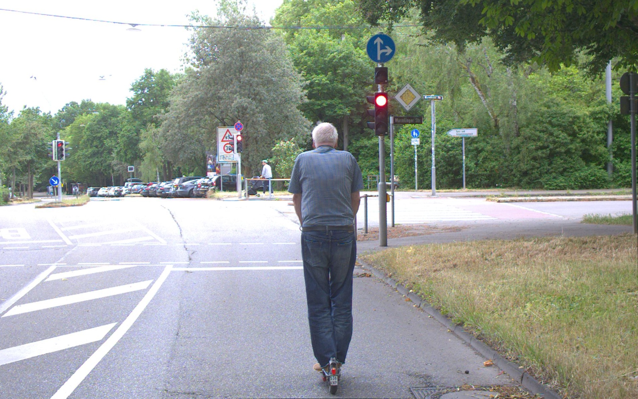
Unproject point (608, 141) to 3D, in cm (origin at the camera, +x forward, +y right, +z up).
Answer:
(5596, 1435, 262)

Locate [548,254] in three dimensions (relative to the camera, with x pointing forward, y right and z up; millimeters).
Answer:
(16260, 3307, -832)

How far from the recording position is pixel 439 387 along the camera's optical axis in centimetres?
833

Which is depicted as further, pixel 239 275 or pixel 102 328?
pixel 239 275

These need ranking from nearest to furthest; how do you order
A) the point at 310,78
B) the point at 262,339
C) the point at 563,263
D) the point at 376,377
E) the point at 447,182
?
the point at 376,377
the point at 262,339
the point at 563,263
the point at 447,182
the point at 310,78

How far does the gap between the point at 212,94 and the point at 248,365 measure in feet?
178

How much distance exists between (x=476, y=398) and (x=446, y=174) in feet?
158

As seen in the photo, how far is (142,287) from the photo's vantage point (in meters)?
15.7

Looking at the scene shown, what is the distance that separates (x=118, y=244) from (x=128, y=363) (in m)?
15.6

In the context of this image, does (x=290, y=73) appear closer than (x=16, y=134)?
Yes

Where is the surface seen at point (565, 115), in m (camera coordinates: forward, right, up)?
(53.24, 11.63, 3.69)

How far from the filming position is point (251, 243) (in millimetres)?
24862

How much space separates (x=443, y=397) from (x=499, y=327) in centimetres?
185

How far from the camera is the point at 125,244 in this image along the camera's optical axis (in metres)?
24.5

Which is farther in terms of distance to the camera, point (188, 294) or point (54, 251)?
point (54, 251)

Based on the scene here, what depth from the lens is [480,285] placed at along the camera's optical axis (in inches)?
506

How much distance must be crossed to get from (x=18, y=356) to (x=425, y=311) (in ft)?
16.4

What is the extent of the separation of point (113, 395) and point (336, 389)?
159 cm

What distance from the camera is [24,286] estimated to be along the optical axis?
1615cm

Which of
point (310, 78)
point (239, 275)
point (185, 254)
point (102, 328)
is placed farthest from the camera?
point (310, 78)

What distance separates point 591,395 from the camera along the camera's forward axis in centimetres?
692

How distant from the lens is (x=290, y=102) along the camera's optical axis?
6255cm

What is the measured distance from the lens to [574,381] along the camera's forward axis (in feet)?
24.3
